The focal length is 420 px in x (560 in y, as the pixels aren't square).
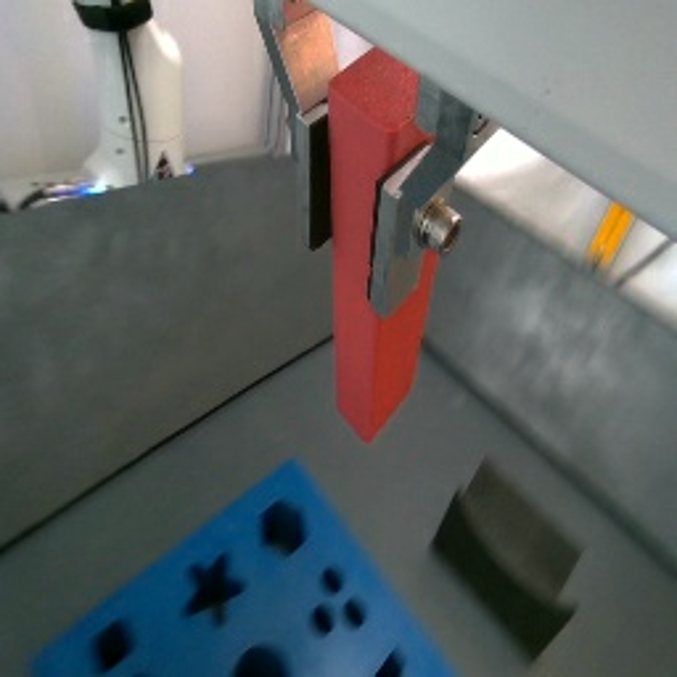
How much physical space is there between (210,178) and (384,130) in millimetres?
434

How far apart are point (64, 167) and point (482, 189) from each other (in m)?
0.788

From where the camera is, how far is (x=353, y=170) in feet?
0.425

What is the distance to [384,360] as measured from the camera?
18.9 centimetres

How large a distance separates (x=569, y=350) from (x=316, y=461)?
0.379m

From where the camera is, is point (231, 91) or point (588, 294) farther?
point (231, 91)

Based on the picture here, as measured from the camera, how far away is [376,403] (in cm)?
20.9

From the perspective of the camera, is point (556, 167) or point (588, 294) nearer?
point (588, 294)

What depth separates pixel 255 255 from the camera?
535 mm

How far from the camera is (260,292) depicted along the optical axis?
53.7 centimetres

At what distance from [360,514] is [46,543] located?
0.297 meters

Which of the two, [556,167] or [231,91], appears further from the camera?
[231,91]

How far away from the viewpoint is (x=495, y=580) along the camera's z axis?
391 mm

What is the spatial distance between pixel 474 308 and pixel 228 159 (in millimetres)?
640

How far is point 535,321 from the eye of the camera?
1.980ft

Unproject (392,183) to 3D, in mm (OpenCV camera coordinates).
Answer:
(17, -33, 116)

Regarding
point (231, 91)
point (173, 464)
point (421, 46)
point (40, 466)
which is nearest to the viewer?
point (421, 46)

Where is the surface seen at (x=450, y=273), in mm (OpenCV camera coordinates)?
(193, -81, 664)

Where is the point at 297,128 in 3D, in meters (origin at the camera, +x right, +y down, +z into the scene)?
(-0.010, -0.050, 0.129)

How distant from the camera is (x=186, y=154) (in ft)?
3.101

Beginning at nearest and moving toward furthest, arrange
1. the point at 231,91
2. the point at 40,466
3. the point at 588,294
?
1. the point at 40,466
2. the point at 588,294
3. the point at 231,91

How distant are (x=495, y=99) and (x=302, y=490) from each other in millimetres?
351

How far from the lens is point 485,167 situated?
72.5cm
